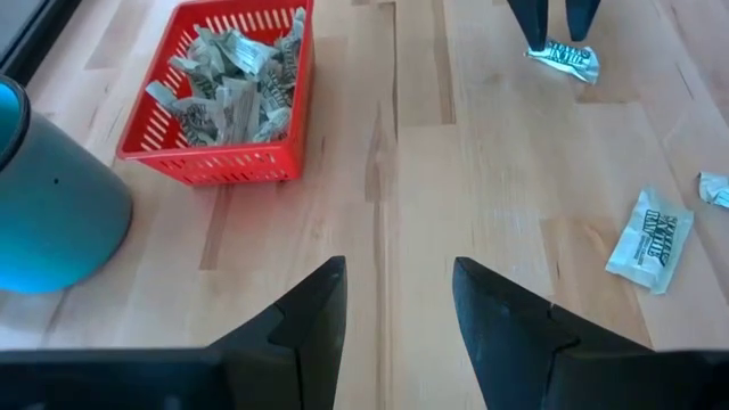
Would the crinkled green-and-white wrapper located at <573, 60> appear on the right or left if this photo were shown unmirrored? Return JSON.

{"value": "right"}

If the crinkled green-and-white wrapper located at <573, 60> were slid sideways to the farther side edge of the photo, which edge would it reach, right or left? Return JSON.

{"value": "left"}

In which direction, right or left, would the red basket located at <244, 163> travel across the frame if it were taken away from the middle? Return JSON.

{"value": "left"}

